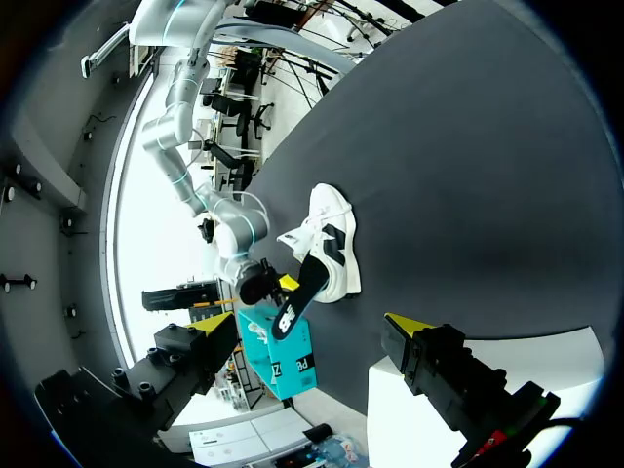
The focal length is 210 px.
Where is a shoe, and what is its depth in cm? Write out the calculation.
Position in the image: (330, 221)
Edges: (322, 183), (340, 298)
Apparent size = √((340 - 322)² + (298 - 183)²) = 116 px
Actual size ≈ 27.9 cm
Distance from the camera = focal length · actual size / apparent size = 210 · 27.9 / 116 = 50.5 cm
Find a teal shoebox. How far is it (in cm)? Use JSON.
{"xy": [283, 363], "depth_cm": 58.5}
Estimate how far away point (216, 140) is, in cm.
298.0
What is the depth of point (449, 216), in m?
0.284
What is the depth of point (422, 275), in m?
0.332
